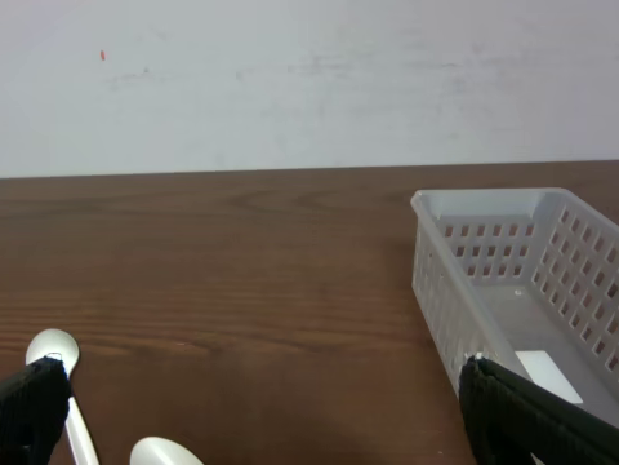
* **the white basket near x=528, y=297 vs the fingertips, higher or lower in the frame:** Higher.
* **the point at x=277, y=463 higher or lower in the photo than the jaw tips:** Lower.
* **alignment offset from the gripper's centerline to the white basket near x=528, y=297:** Right by 231 mm and down by 135 mm.
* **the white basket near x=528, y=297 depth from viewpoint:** 357 mm.
